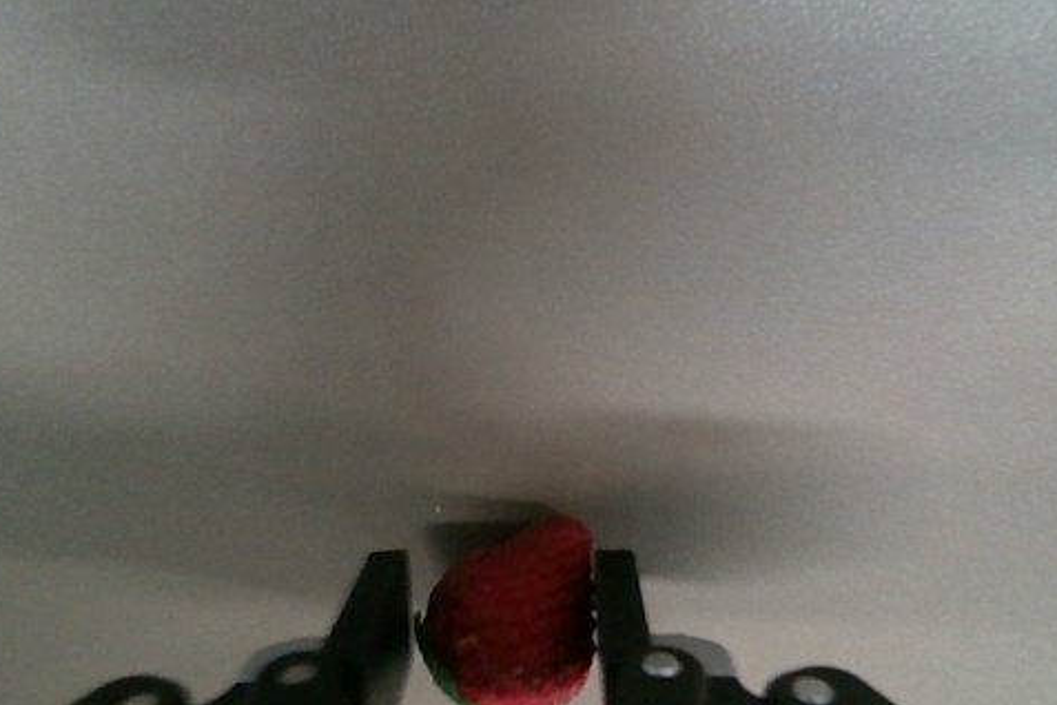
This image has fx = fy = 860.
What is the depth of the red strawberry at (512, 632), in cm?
14.4
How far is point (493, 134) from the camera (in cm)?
13.2
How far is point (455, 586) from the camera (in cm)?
14.5
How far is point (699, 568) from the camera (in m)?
0.165
